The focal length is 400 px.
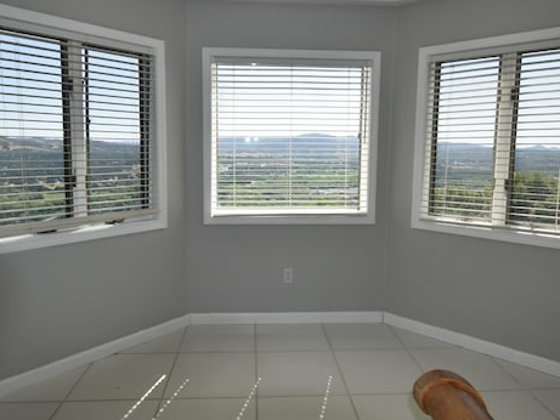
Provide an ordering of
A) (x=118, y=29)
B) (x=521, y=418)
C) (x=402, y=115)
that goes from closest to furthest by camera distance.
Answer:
1. (x=521, y=418)
2. (x=118, y=29)
3. (x=402, y=115)

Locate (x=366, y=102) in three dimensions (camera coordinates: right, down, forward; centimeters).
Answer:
(69, -86, 317)

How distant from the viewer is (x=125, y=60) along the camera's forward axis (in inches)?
108

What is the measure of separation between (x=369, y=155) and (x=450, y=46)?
3.15 feet

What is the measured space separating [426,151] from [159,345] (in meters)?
2.47

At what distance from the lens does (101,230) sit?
2688mm

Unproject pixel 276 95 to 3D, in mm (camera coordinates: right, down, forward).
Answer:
(-29, -900, 3112)

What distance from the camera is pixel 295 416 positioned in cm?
220

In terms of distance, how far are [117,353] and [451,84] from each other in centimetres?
308

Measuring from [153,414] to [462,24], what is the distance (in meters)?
3.16

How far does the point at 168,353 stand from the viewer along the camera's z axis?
2854 mm

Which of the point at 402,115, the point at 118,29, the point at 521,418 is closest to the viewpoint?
the point at 521,418

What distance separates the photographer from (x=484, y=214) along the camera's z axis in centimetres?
288

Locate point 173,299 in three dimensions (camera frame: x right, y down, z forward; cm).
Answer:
(-85, 71, 321)

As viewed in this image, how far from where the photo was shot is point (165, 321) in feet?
10.4

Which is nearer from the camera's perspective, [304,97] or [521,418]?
[521,418]

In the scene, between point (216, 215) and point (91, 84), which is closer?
point (91, 84)

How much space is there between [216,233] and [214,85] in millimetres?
1168

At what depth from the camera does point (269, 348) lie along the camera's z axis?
116 inches

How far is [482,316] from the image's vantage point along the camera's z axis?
9.58 ft

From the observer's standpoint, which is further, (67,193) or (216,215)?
(216,215)

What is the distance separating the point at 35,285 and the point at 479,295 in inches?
116

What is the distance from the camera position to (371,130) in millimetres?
3188
